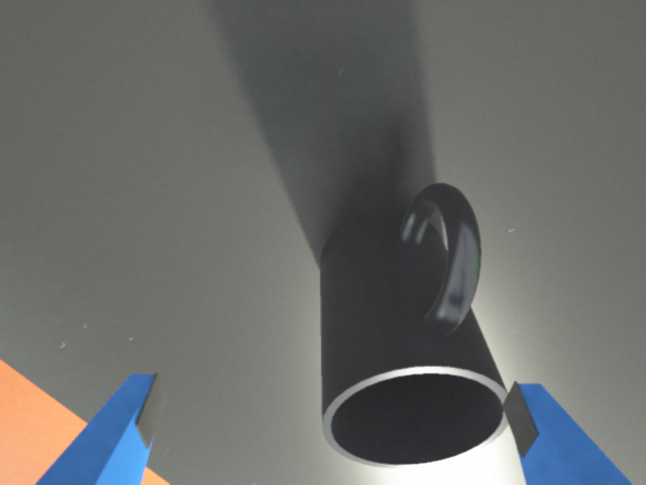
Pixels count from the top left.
Under 0.05 m from my fingertips to the mug?
yes
how far left or right do the fingers have to go to be in line with the spot at pixel (358, 144)
In meters, please. Digits only. Positive means right.
0.011
L/R offset to the spot at pixel (368, 102) from the tips, in meters? Digits only. Positive means right.
0.014
left or right to line up w/ the spot at pixel (101, 337)?
left
What's the approach-axis offset to the spot at pixel (358, 144) from the fingertips, in meters? Digits only.
0.098
How far does the arm still need to advance before the fingertips are even with the spot at pixel (368, 102), in meters? Digits only.
0.098
